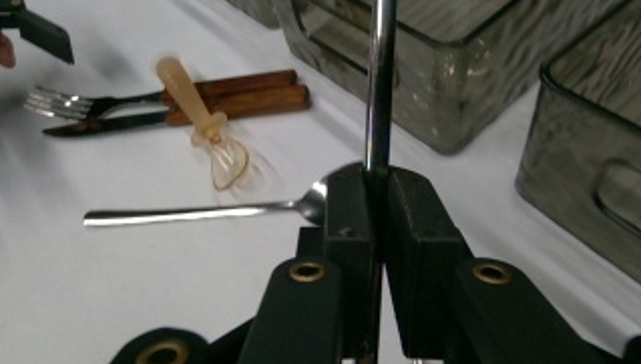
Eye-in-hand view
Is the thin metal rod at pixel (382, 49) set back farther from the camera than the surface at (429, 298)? Yes
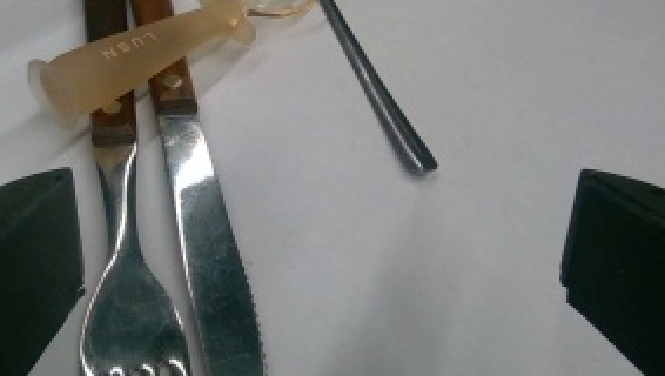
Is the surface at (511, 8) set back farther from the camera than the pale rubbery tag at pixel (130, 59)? Yes
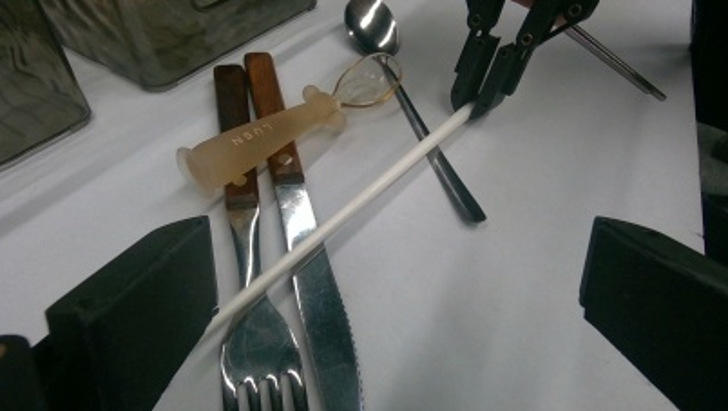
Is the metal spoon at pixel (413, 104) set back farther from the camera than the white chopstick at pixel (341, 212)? Yes
